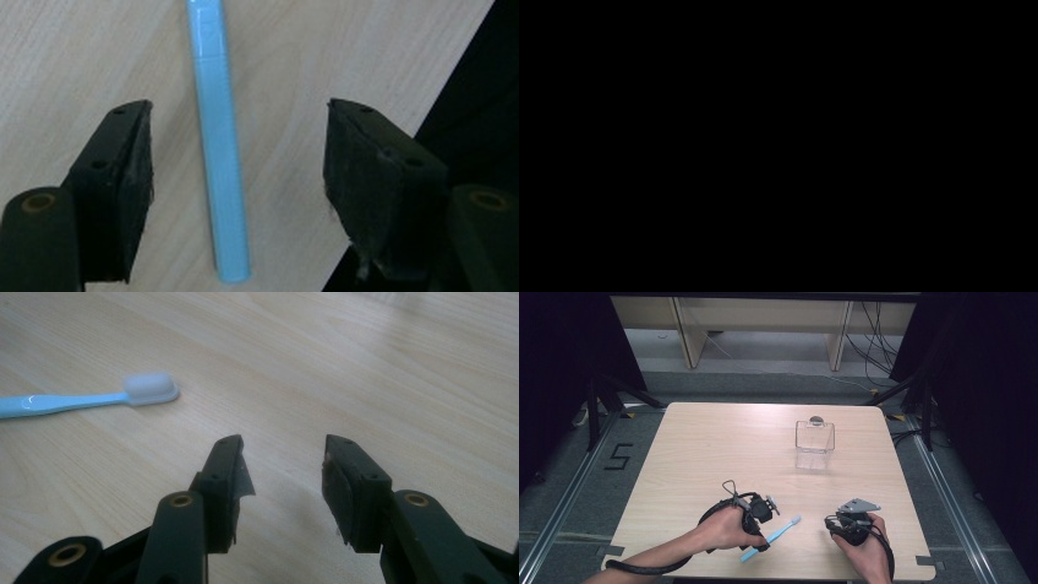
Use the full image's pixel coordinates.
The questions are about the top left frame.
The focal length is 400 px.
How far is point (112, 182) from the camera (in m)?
0.070
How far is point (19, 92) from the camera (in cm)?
14.1
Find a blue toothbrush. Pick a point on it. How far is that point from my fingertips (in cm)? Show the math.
Where the fingertips would meet: pixel (242, 127), depth ≈ 11.4 cm
Blue toothbrush: pixel (215, 109), depth ≈ 14.2 cm
Forward = object depth - fingertip depth = 14.2 - 11.4 = 2.8 cm
Right of the fingertips ≈ -0.7 cm
Down from the fingertips ≈ -0.5 cm
Total distance = sqrt(forward^2 + right^2 + down^2) = sqrt(2.8^2 + (-0.7)^2 + (-0.5)^2) = 2.9 cm
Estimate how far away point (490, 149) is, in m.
0.209
